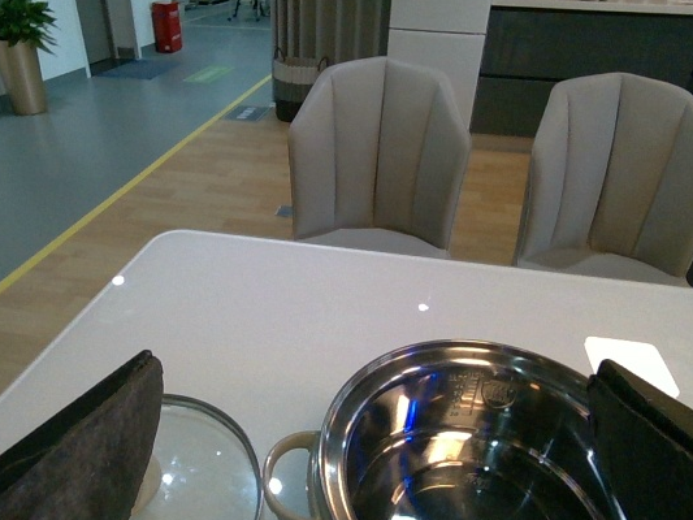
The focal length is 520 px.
the spot at pixel (306, 325) farther than the pot at (470, 466) by: 25 cm
the spot at pixel (675, 150) distance from lens: 130 cm
depth difference (the spot at pixel (363, 85) farther than the spot at pixel (206, 434)): 90 cm
measured depth of the spot at pixel (311, 126): 137 cm
